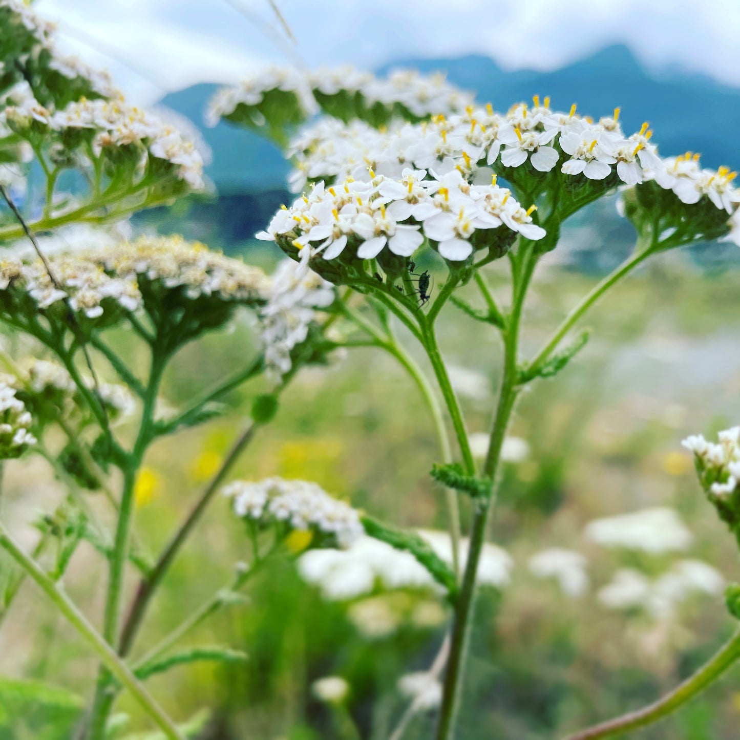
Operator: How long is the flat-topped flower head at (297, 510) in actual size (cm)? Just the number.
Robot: 2.4
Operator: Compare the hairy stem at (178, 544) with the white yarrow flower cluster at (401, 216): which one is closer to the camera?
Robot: white yarrow flower cluster
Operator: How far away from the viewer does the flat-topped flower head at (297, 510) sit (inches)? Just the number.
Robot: 7.0
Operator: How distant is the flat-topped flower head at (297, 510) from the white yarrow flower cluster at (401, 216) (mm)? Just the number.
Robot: 64
